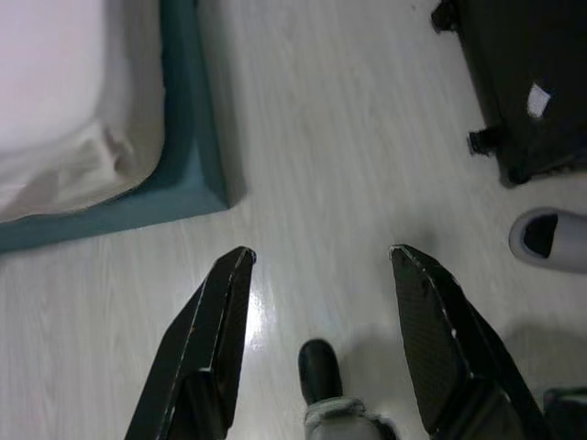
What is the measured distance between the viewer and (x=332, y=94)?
776mm

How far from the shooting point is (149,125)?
46.2 centimetres

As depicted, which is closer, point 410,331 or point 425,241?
point 410,331

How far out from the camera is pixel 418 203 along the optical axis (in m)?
0.719

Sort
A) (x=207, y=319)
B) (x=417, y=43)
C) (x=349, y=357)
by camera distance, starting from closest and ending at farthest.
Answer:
(x=207, y=319), (x=349, y=357), (x=417, y=43)

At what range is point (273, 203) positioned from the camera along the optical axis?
730 mm

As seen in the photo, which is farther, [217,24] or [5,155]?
[217,24]

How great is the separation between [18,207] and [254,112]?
0.459m

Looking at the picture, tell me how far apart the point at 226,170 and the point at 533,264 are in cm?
60.8

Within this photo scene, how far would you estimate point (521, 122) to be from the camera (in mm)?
599

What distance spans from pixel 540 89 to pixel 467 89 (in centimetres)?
23.7

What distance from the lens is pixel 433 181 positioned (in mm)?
727

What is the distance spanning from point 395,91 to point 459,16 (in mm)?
181

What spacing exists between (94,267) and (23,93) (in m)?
0.426

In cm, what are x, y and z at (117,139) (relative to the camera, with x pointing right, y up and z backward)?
(-19.3, 8.7, -39.9)

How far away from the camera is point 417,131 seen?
0.750 m

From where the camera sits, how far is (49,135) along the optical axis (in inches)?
14.92

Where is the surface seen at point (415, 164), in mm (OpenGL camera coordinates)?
(233, 111, -736)

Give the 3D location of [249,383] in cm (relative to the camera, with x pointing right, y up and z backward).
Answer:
(-8.5, -29.1, -66.5)

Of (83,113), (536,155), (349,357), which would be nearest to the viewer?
(83,113)

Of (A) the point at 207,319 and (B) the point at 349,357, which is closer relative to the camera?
(A) the point at 207,319

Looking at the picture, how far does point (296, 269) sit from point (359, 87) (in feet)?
1.314

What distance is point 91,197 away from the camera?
477mm
